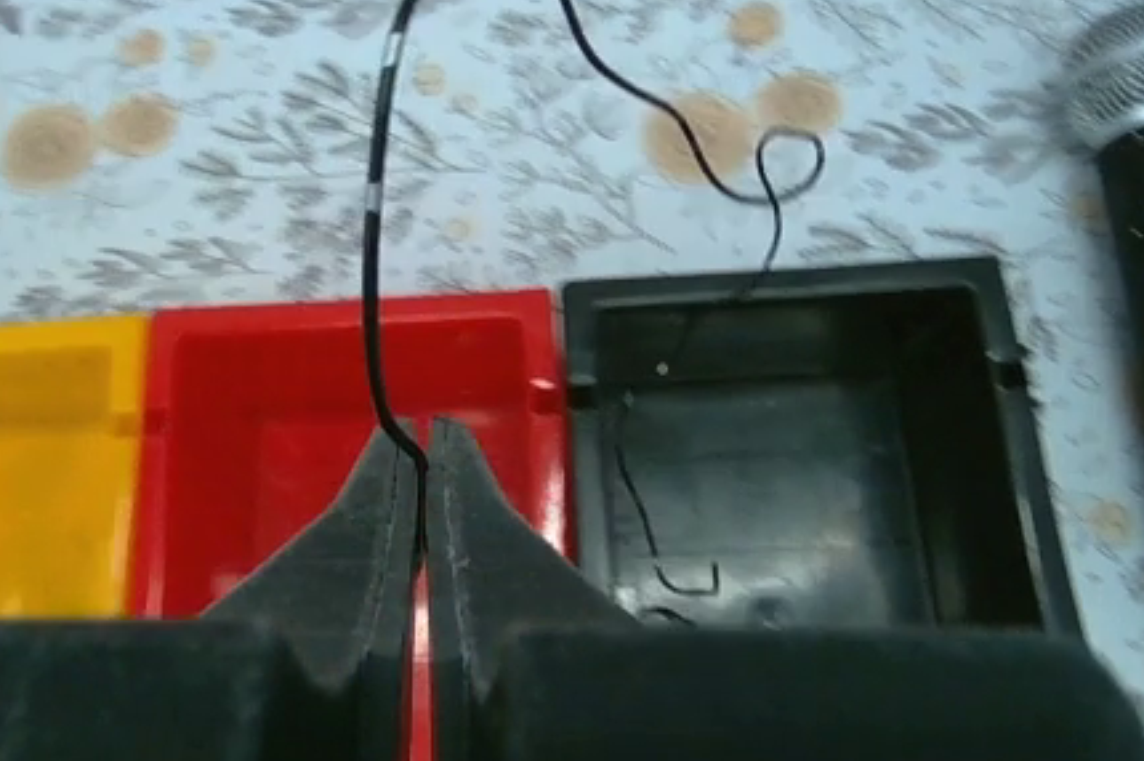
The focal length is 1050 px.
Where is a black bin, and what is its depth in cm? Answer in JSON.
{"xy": [820, 435], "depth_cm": 34.4}
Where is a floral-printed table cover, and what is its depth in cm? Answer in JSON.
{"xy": [46, 73], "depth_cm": 44.7}
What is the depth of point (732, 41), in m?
0.404
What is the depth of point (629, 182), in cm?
39.0
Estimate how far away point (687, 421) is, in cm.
35.1
